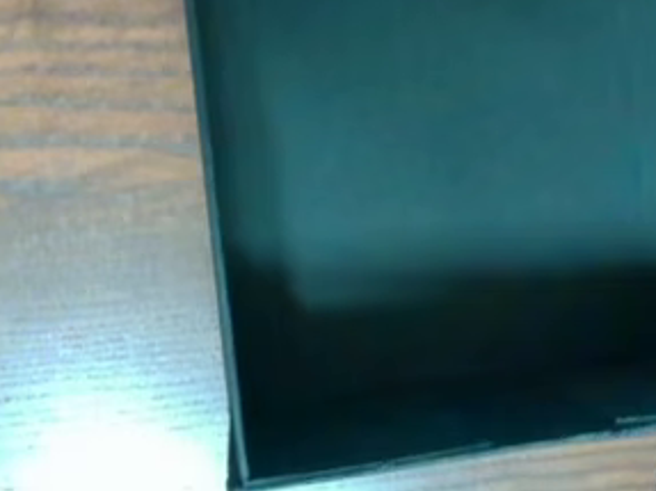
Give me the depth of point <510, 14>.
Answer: About 30.3 cm.
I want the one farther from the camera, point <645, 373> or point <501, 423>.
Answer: Point <645, 373>.
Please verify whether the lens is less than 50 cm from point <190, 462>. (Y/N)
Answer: Y.
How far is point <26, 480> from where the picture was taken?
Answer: About 29.4 cm.
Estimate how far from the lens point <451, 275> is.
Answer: About 30.6 cm.
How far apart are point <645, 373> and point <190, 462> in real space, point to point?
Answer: About 18.0 cm.
